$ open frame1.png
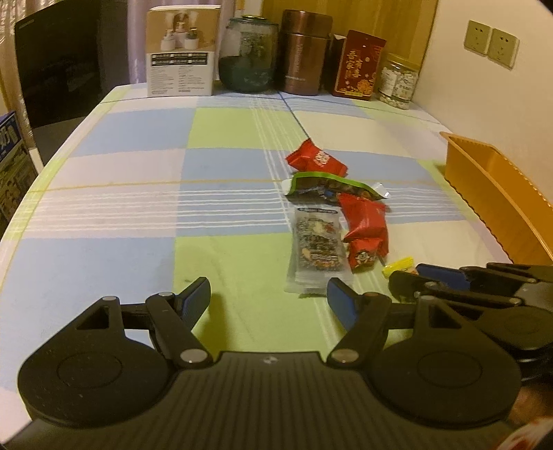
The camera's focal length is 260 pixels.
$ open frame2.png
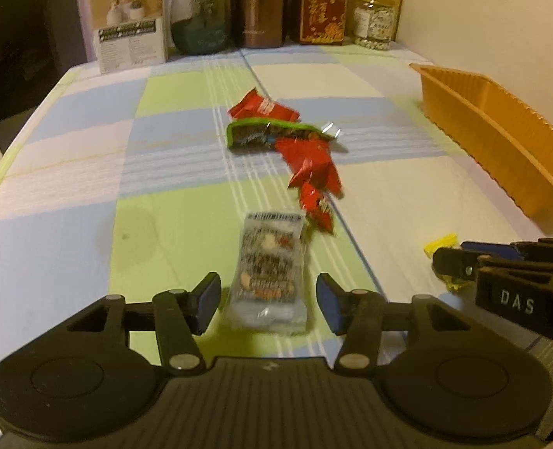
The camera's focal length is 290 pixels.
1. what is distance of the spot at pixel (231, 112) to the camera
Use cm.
approx. 28.7 cm
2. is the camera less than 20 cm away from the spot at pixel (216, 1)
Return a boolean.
false
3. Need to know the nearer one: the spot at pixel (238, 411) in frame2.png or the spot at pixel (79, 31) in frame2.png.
the spot at pixel (238, 411) in frame2.png
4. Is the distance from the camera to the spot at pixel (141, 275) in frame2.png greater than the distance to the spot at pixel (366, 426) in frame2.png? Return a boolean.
true
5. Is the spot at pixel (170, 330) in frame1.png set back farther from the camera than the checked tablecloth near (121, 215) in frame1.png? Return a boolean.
false
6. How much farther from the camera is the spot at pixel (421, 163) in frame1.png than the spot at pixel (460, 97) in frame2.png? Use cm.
10.7 cm
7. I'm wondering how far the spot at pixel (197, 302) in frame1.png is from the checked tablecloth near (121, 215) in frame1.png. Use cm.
approx. 14.6 cm
